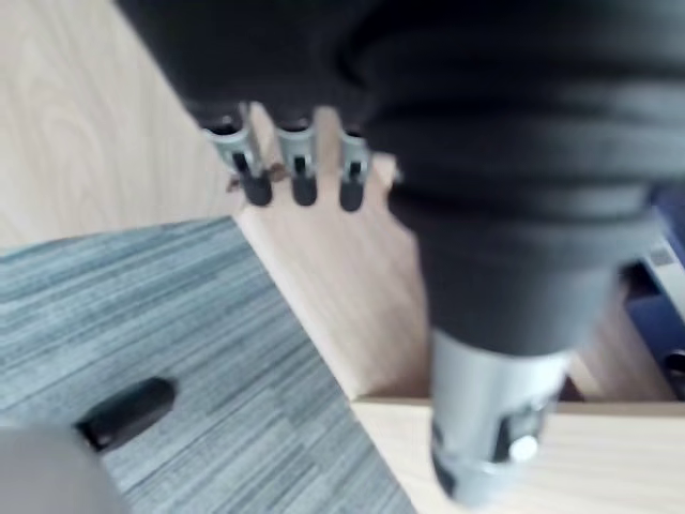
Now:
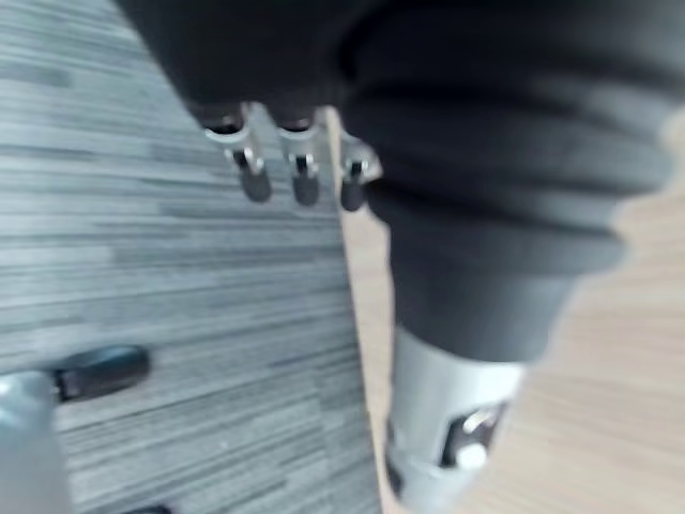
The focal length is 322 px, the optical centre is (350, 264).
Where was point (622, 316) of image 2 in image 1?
hidden
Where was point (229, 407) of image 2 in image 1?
[177, 478]
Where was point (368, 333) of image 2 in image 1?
[313, 324]
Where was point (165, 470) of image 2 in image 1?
out of view
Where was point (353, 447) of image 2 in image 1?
[346, 448]
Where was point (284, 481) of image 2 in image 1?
out of view
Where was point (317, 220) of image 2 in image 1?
[201, 226]
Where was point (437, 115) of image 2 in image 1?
on the gripper
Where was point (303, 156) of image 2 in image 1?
on the gripper
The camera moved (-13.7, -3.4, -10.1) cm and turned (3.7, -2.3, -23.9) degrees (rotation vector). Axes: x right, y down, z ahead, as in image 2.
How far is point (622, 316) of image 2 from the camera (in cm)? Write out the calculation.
In image 1: hidden, so can't triangulate
Estimated depth ≈ 32.5 cm
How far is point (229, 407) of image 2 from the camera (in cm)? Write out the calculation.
In image 1: (177, 478)
Lens distortion: small
With the camera's turn undone = (177, 478) rotated by (-3.7, 2.3, 23.9) degrees = (111, 414)
Shift in x = 111 - 229 = -118 px
Pixels from centre = 111 - 350 = -239 px
Depth = (focal length * move right - pixels from centre * move ahead) / shift = (322 * (-13.7) - (-239) * (-10.1)) / (-118) = (-4411.4 - 2413.9) / (-118) = -6825.3 / (-118) = 57.8 cm
